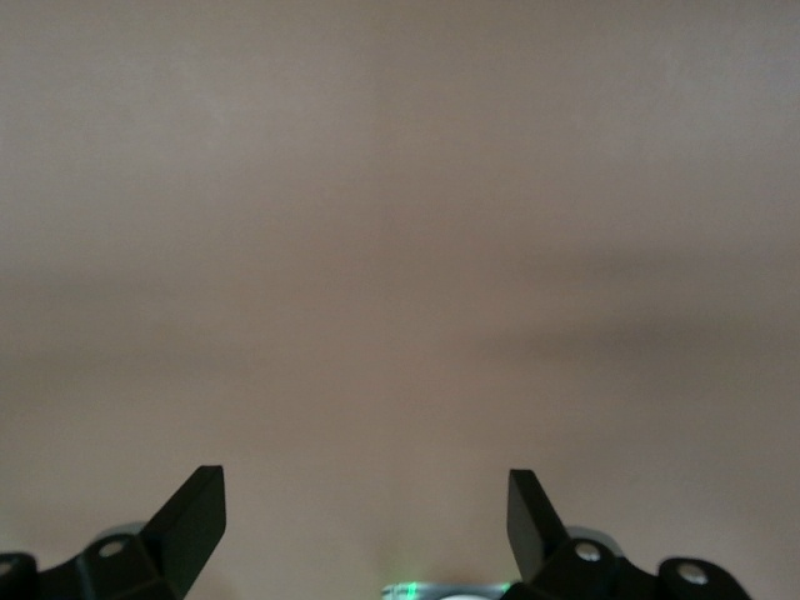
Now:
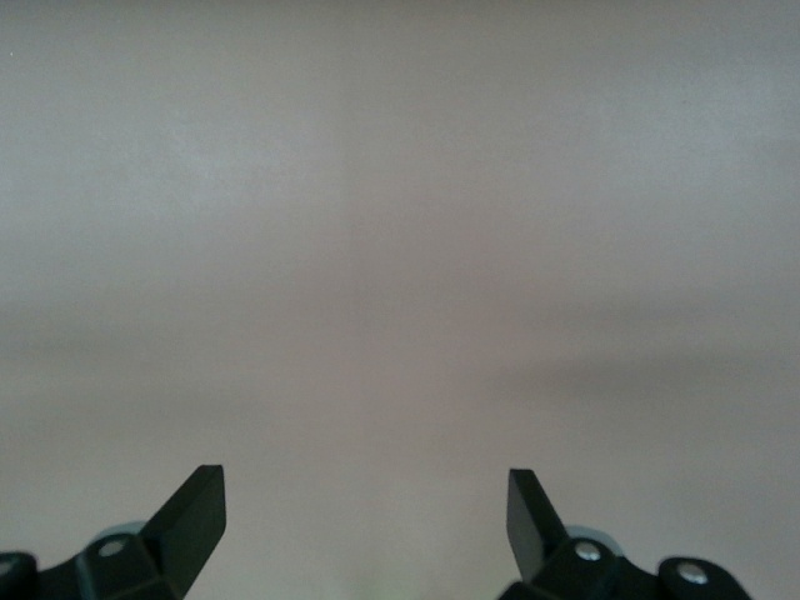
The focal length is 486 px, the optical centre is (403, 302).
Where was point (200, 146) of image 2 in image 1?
[214, 85]
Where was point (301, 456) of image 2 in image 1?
[323, 424]
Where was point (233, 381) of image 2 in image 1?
[251, 345]
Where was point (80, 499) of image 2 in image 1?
[93, 461]
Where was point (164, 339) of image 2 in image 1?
[177, 299]
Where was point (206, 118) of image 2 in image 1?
[221, 52]
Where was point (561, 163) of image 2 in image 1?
[619, 114]
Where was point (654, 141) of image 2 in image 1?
[725, 91]
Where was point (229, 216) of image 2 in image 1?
[247, 166]
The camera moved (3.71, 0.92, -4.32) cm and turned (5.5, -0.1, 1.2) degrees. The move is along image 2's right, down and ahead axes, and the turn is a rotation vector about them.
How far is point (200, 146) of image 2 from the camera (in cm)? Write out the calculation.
Match in image 1: (214, 85)
Lens distortion: small
With the camera's turn undone = (214, 85) rotated by (-5.5, 0.1, -1.2) degrees = (218, 143)
Disparity in x = 218 - 200 = 18 px
Pixels from centre = 218 - 403 = -185 px
Depth = (focal length * move right - pixels from centre * move ahead) / disparity = (486 * 3.71 - (-185) * (-4.32)) / 18 = (1803.06 - 799.2) / 18 = 1003.86 / 18 = 55.8 cm
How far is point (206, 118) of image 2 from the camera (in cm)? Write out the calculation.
Match in image 1: (221, 52)
Lens distortion: small
With the camera's turn undone = (221, 52) rotated by (-5.5, 0.1, -1.2) degrees = (225, 112)
Disparity in x = 225 - 206 = 19 px
Pixels from centre = 225 - 403 = -178 px
Depth = (focal length * move right - pixels from centre * move ahead) / disparity = (486 * 3.71 - (-178) * (-4.32)) / 19 = (1803.06 - 768.96) / 19 = 1034.1 / 19 = 54.4 cm
